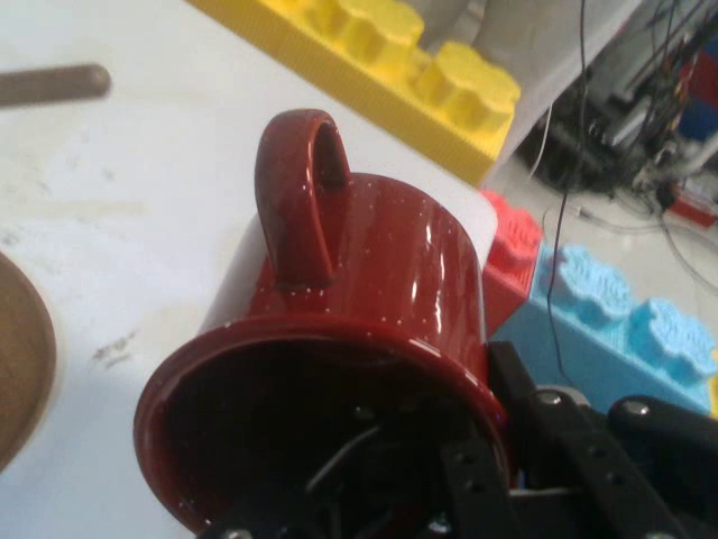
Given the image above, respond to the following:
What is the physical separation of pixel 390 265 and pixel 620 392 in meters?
0.926

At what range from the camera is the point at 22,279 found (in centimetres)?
28.9

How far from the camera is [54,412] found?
28.4 cm

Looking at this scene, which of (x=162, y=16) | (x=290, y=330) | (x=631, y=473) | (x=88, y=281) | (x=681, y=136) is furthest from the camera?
(x=681, y=136)

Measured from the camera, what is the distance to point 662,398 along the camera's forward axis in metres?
0.975

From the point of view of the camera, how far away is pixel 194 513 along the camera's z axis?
169 millimetres

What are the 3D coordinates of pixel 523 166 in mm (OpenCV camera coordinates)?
(472, -294, 1972)

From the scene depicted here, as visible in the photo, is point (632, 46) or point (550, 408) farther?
point (632, 46)

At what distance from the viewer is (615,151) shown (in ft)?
6.307

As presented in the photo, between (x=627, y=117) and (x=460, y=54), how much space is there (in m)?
1.220

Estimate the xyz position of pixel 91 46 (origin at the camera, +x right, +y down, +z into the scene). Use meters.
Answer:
(-0.179, -0.147, 0.456)

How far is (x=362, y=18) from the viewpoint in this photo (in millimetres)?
813

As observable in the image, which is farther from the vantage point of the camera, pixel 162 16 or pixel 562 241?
pixel 562 241

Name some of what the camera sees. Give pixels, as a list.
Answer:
- red mug [370,292]

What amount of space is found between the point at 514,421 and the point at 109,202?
293mm

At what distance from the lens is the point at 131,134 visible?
0.418 meters

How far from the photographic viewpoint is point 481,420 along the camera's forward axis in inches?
5.58

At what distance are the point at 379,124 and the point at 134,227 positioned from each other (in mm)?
533
